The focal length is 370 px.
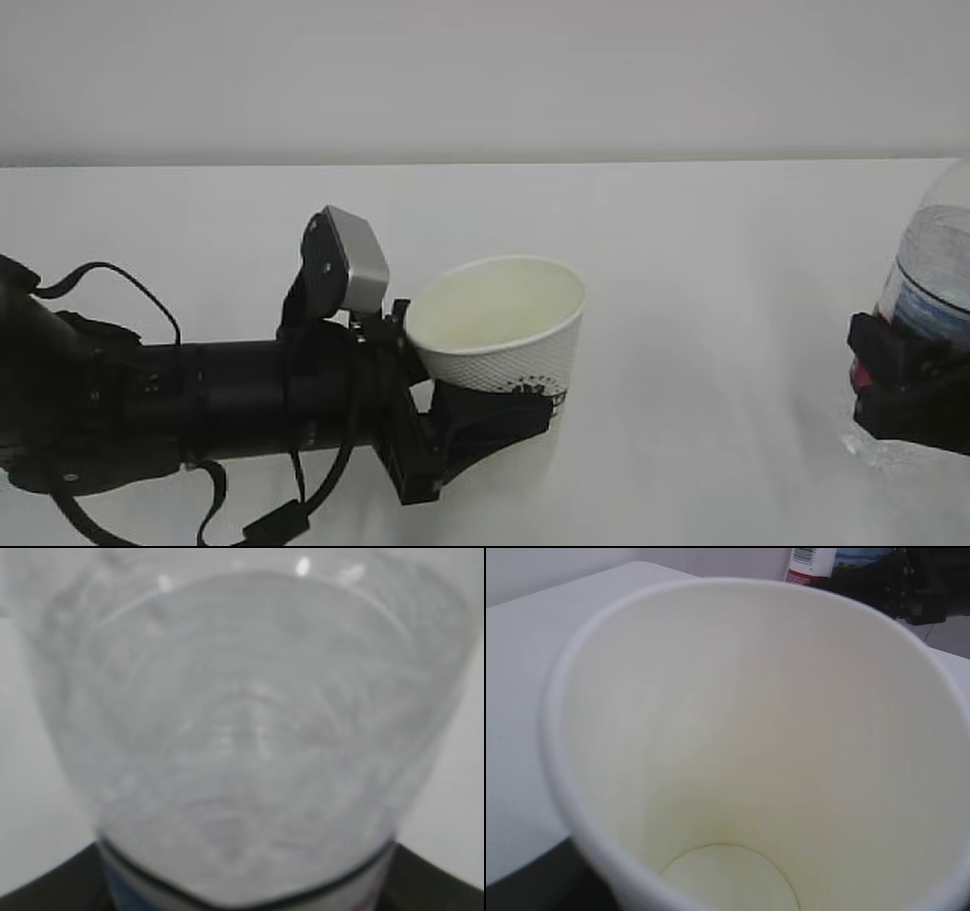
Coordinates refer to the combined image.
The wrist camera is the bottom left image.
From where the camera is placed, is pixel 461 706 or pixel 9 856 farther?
pixel 461 706

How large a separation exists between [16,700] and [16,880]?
0.181 m

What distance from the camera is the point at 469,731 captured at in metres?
0.271

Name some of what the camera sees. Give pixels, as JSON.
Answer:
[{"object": "bottle", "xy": [241, 722]}]

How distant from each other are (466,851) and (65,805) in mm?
240

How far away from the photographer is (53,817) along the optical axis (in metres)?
0.236

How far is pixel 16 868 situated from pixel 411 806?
0.761ft

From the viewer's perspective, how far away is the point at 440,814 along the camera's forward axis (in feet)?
0.726

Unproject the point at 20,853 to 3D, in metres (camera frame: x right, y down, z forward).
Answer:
(-0.130, 0.080, 0.217)

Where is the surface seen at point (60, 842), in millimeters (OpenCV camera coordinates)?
(-108, 75, 221)

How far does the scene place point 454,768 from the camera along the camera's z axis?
246 mm

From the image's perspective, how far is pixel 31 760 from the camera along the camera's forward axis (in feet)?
0.901

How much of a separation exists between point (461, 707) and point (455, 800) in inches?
3.70

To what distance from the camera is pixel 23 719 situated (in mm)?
311

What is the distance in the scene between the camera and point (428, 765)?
0.248m

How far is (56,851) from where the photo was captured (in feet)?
0.712
